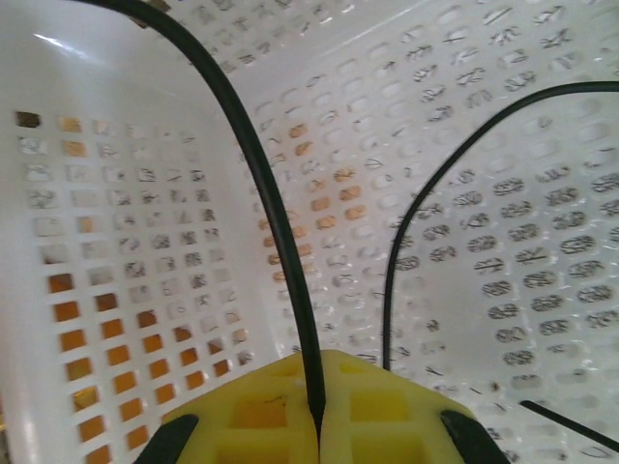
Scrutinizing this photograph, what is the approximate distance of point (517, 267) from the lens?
148mm

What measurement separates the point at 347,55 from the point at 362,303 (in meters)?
0.115

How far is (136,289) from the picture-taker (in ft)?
0.505

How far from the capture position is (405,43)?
16.2cm

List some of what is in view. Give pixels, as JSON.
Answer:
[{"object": "black cable", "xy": [273, 217]}]

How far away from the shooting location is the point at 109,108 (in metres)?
0.162

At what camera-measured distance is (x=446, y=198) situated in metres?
0.158

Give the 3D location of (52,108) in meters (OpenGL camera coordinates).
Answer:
(-0.101, 0.048, -0.144)

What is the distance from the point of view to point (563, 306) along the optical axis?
142mm

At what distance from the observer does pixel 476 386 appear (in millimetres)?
156

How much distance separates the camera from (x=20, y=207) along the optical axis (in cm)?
12.9

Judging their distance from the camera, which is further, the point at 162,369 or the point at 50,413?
the point at 162,369

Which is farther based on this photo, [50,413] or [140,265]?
[140,265]

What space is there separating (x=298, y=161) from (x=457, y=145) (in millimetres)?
74

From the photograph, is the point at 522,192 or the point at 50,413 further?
the point at 522,192

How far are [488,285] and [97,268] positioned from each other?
0.155 metres

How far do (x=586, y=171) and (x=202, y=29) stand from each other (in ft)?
0.542

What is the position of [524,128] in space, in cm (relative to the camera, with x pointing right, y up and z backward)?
(8.2, 4.1, -14.5)
